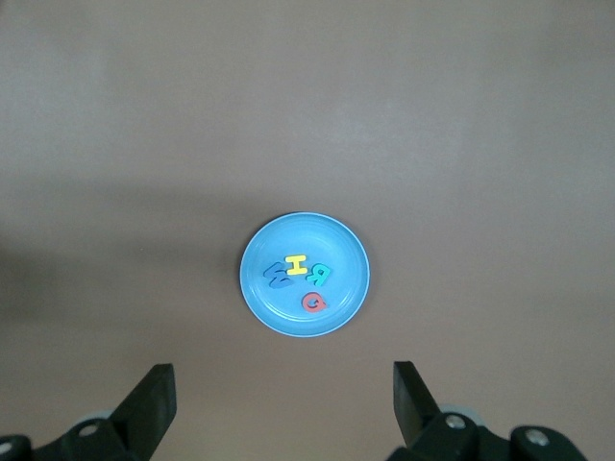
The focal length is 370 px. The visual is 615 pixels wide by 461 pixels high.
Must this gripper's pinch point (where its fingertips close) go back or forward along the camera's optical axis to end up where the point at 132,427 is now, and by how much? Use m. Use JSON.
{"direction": "back", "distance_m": 0.050}

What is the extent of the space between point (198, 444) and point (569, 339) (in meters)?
0.65

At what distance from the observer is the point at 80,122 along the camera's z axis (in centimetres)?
54.1

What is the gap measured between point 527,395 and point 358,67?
1.997ft

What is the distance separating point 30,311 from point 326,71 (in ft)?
1.95

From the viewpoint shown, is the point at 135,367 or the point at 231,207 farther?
the point at 135,367

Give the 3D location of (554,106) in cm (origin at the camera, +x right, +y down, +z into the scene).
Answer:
(36.8, -18.9, 55.2)

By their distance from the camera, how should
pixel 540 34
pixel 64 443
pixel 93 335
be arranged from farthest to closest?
pixel 93 335, pixel 540 34, pixel 64 443

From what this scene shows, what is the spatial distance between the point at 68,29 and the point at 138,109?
0.14 m

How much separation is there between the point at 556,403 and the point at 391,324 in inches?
13.02

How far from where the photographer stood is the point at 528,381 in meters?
0.63

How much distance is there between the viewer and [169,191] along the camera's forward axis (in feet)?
1.84

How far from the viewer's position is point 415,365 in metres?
0.62

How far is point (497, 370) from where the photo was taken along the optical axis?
624 millimetres

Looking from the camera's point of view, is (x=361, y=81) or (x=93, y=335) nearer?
(x=361, y=81)

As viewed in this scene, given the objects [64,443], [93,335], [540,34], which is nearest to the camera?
[64,443]

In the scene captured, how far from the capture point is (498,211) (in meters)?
0.58

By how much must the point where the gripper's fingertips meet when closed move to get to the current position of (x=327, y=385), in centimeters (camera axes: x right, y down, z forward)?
(4.0, 19.8, 45.8)

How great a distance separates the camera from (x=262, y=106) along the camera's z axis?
1.782ft

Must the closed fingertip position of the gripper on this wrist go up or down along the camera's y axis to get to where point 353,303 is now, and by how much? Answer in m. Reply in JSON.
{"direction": "down", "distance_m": 0.051}

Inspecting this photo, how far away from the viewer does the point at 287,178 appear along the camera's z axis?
1.843ft

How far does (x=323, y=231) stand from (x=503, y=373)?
393 millimetres

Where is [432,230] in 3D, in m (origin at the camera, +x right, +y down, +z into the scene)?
(0.193, -0.003, 0.580)

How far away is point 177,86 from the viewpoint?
0.54m

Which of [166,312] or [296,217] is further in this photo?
[166,312]

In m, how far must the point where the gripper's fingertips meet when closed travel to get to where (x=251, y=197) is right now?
0.42

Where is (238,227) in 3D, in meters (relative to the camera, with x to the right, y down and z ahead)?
(-0.109, -0.008, 0.573)
